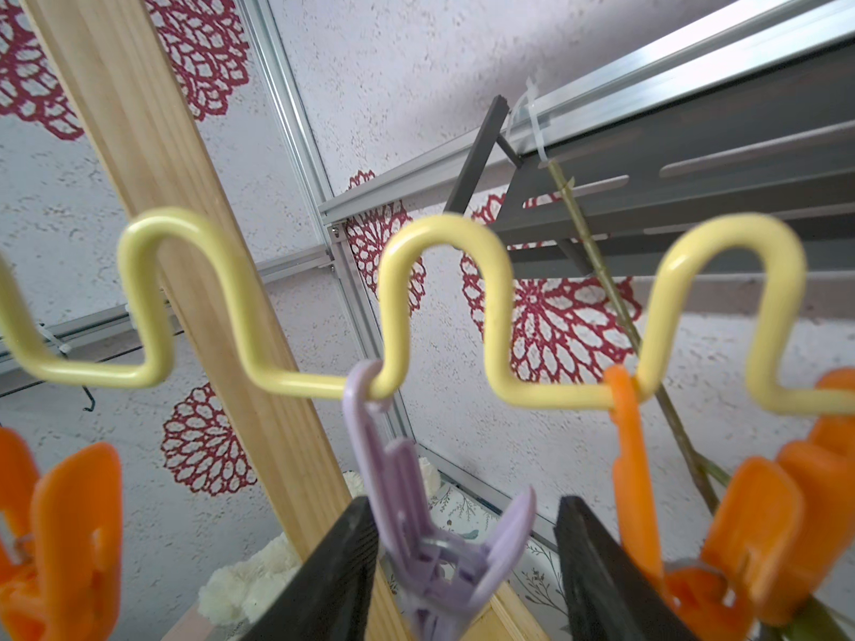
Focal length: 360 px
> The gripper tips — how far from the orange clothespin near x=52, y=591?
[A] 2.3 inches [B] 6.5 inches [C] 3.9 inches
C
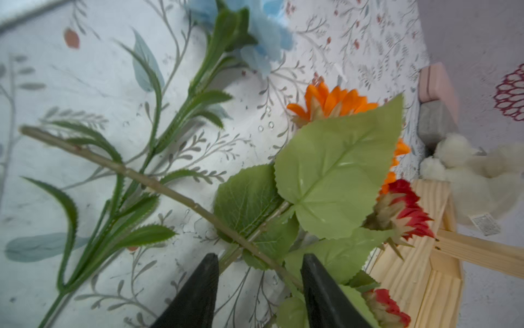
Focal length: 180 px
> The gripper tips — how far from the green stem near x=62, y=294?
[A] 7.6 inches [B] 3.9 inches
B
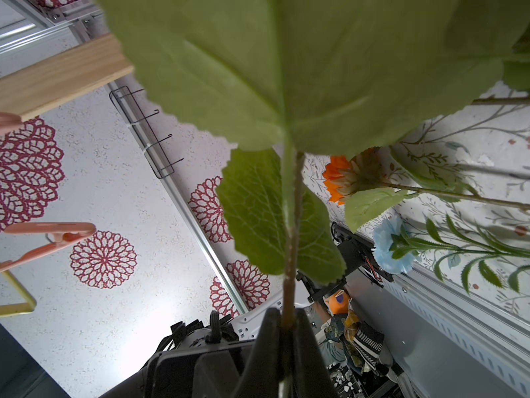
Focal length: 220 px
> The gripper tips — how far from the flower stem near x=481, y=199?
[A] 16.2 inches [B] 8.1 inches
B
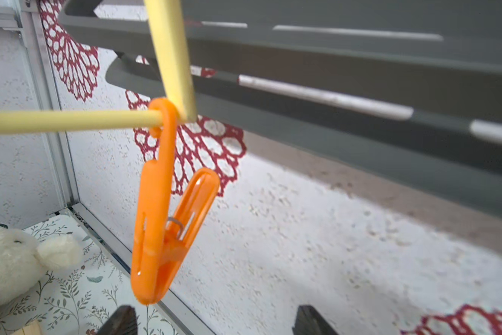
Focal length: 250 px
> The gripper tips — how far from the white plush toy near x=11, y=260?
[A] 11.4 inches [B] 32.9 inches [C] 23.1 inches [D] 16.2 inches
D
